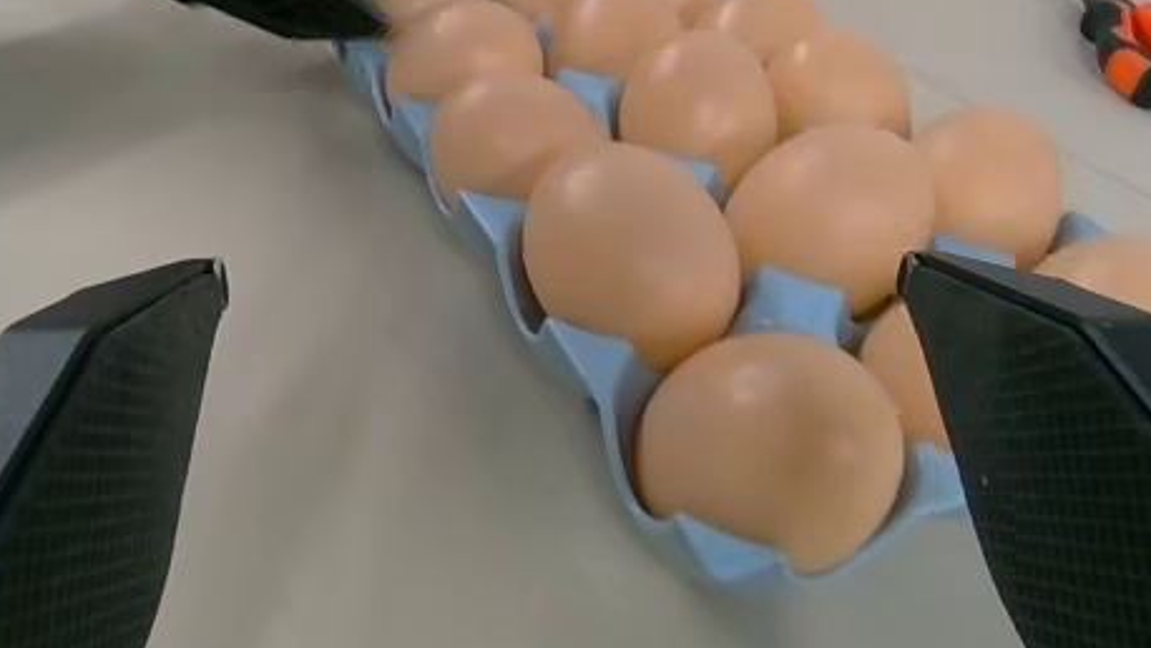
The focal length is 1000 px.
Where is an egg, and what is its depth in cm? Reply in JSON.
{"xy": [770, 440], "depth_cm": 16.3}
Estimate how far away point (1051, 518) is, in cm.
7.7
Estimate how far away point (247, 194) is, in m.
0.281
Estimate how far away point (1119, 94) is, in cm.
40.7
